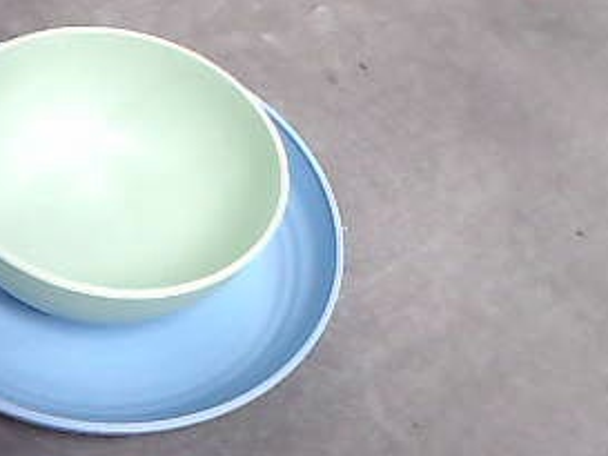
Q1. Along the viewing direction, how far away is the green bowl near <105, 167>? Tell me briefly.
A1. Looks like 45.0 cm.

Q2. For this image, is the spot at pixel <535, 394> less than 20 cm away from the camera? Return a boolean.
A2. false

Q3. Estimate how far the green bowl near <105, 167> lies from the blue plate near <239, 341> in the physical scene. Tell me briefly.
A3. ~10.0 cm

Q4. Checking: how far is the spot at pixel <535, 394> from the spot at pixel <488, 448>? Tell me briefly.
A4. About 4.0 cm, straight-line.

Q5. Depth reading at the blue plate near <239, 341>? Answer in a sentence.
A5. It's roughly 42.1 cm from the lens.

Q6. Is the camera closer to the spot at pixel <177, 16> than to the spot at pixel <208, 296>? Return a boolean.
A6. false

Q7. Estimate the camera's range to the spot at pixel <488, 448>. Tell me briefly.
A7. Around 43.5 cm.

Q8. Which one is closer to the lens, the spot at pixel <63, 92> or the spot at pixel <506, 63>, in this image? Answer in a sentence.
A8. It's the spot at pixel <63, 92>.

